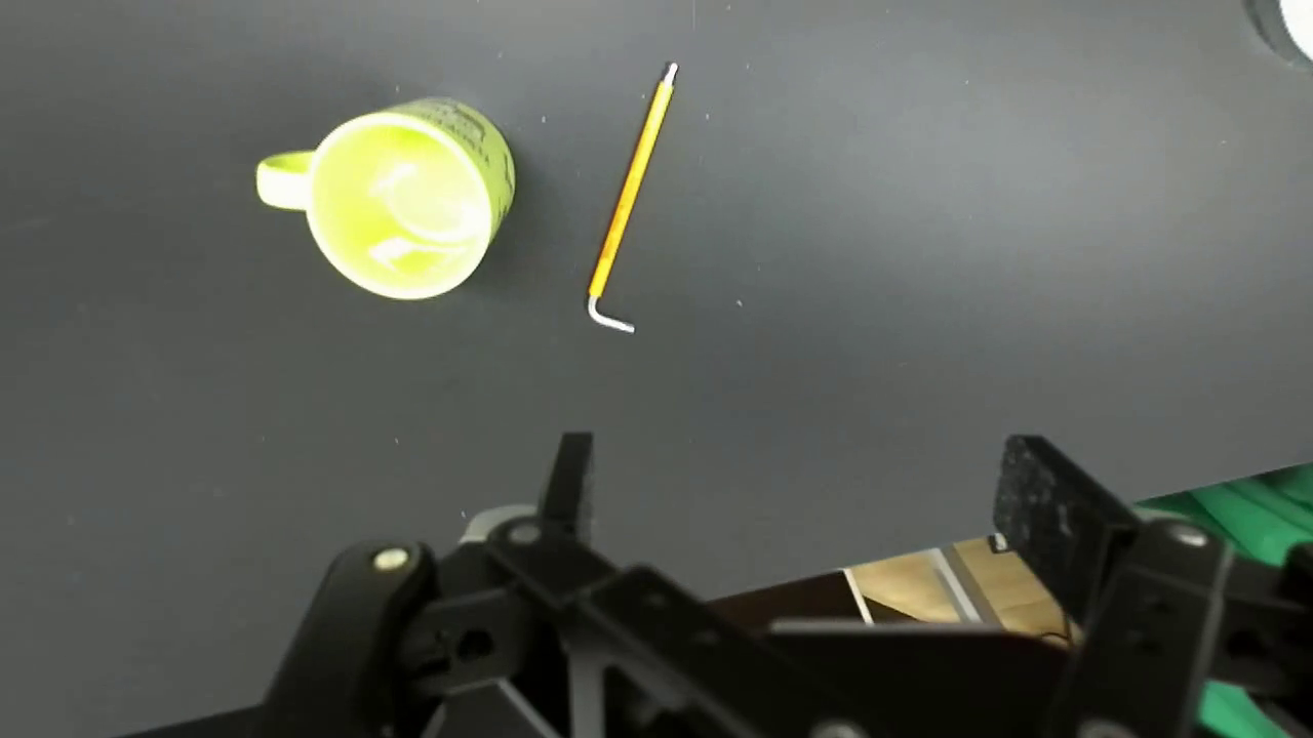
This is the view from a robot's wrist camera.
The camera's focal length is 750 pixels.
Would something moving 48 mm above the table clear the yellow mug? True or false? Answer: false
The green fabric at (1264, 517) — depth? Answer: 635 mm
